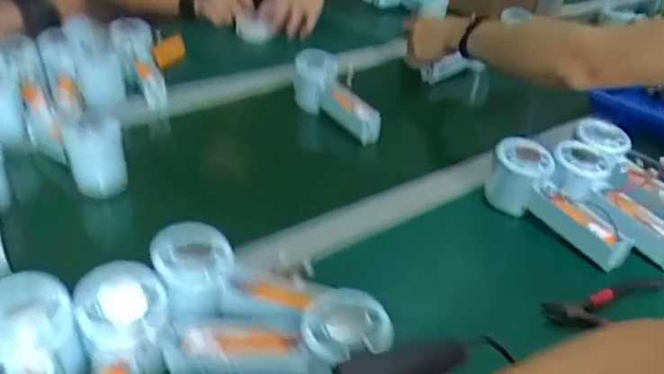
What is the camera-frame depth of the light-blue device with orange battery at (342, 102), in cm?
72.0
